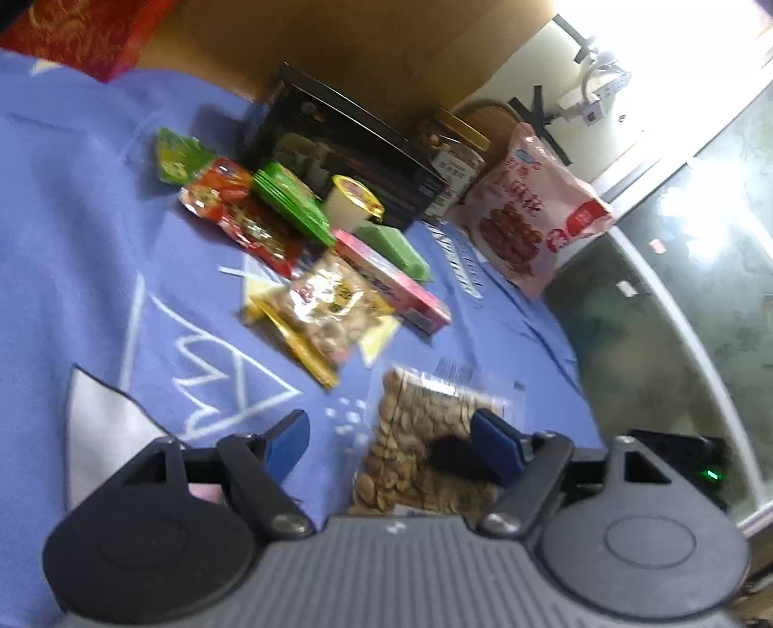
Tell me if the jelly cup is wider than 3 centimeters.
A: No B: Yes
B
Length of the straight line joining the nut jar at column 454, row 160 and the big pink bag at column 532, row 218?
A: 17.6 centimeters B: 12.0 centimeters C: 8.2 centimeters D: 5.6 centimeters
A
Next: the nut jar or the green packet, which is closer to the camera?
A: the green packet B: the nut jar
A
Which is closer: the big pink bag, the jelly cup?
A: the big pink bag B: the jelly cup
B
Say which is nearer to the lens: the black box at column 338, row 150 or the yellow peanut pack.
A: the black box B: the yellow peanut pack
B
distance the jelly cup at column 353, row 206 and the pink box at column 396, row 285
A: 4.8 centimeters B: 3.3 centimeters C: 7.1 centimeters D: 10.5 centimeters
C
